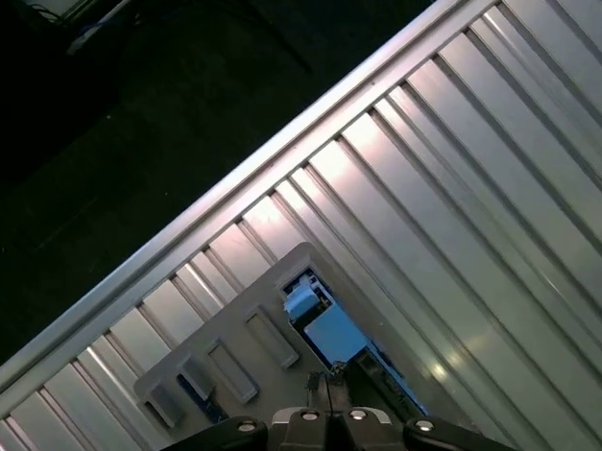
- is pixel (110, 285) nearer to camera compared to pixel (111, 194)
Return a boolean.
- true
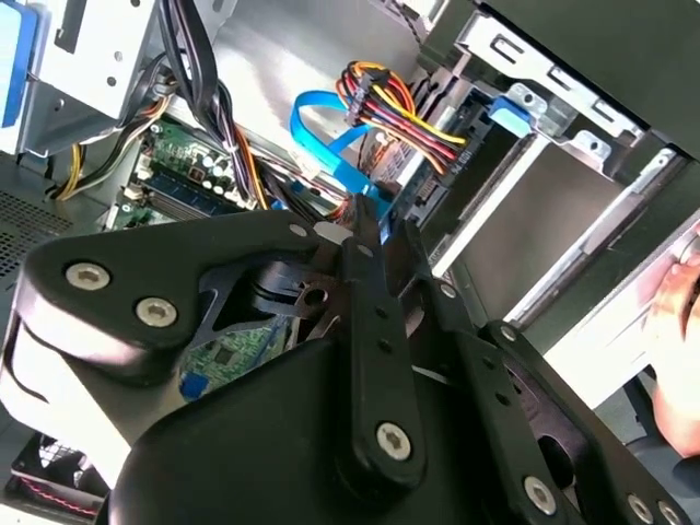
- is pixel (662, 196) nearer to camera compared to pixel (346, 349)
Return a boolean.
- false
